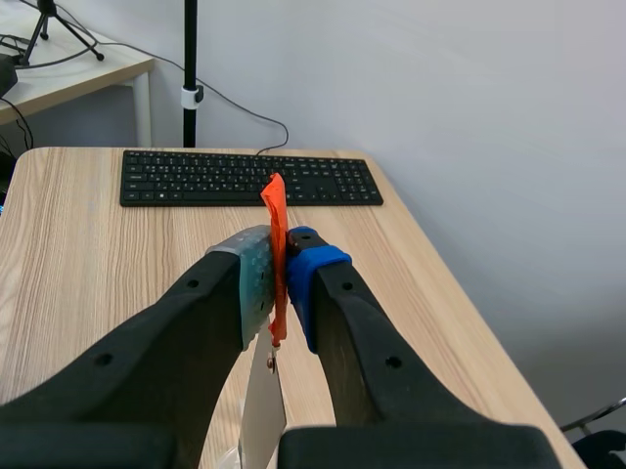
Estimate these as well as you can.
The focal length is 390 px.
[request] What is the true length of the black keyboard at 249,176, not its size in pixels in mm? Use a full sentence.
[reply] The actual length of the black keyboard at 249,176 is close to 406 mm.
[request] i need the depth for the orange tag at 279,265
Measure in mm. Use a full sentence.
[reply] The camera is separated from the orange tag at 279,265 by 123 mm.
